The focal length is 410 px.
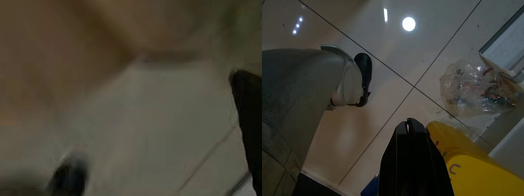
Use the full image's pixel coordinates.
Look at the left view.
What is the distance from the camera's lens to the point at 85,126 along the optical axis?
794mm

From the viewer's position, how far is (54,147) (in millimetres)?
752

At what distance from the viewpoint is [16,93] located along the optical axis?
71.4 centimetres

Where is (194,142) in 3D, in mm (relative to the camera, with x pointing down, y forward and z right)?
(100, 975, 144)

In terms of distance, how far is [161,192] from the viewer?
0.907 m

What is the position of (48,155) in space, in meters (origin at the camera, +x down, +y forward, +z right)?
(0.104, 0.743, -0.151)

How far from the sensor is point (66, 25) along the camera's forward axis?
77.5 cm

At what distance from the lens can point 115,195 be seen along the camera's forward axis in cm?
83.0

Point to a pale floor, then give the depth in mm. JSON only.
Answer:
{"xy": [153, 136], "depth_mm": 898}

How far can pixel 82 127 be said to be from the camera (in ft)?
2.596

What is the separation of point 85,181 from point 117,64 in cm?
23.8

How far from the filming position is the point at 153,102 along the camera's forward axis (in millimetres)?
900

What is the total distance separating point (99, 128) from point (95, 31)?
0.635 feet
